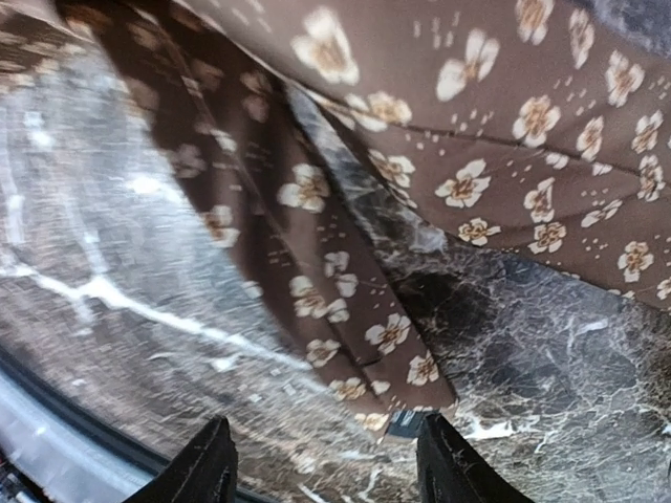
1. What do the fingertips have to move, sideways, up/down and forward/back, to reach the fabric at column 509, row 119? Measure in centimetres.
3 right, 8 up, 0 back
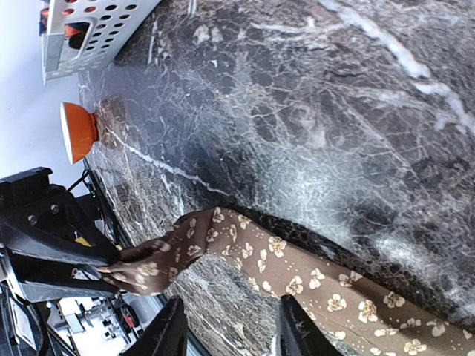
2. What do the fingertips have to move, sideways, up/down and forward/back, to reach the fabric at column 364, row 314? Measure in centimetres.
6 right, 0 down, 1 back
